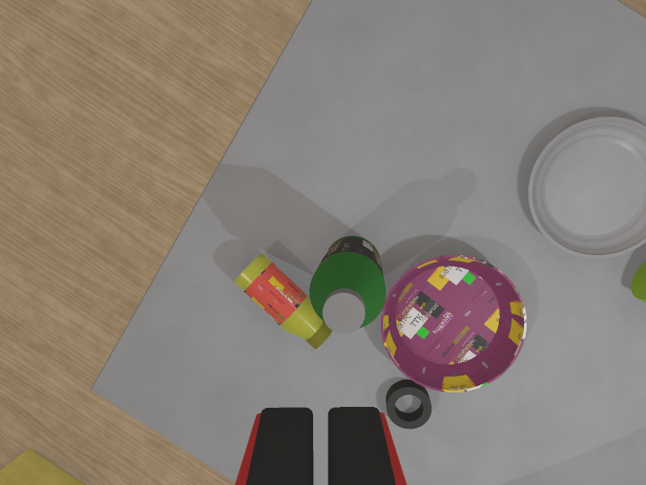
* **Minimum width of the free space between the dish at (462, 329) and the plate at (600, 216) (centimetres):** 5.9
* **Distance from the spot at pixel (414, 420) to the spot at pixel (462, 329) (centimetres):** 11.7
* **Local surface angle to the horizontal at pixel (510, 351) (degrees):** 71
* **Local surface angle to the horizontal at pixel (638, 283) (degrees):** 90
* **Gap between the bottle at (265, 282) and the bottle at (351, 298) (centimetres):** 2.6
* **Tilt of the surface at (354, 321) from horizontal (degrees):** 0
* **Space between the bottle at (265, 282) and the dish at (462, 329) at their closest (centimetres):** 5.4
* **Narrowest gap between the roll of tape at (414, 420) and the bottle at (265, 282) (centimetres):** 9.9
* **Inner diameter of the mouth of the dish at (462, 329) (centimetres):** 14.3
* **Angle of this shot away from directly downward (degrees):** 10
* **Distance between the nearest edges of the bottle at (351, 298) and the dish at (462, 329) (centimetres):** 1.4
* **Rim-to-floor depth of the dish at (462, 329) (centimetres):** 3.1
